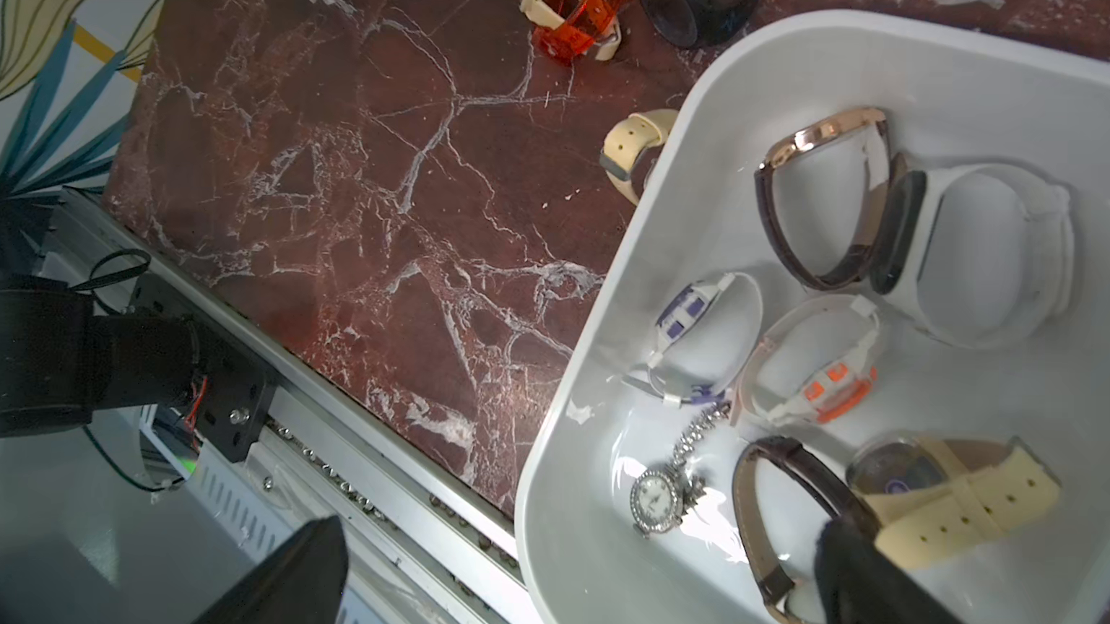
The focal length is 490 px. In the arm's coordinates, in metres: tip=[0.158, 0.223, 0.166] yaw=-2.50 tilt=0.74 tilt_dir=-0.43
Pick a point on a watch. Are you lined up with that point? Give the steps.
Watch: at (686, 13)
Spot straight below the gripper: (698, 434)
Error right in the picture ≈ 0.006 m (measured parallel to the ground, though from here the point appears left of the landing spot)
Error up in the picture ≈ 0.183 m
Picture right, in the arm's axes = (cos(yaw), sin(yaw)) = (cos(-2.50), sin(-2.50)) = (-0.801, -0.598)
Picture up, in the arm's axes = (-sin(yaw), cos(yaw)) = (0.598, -0.801)
Move = error right × picture right + error up × picture up = 0.006 × (-0.801, -0.598) + 0.183 × (0.598, -0.801) = (0.105, -0.150) m
Target = tip + move = (0.158, 0.223) + (0.105, -0.150) = (0.263, 0.073) m
Length of the move = √(0.105² + (-0.150)²) = 0.183 m
Lined up (within 0.02 m)? 0.183 ≥ 0.02, so no
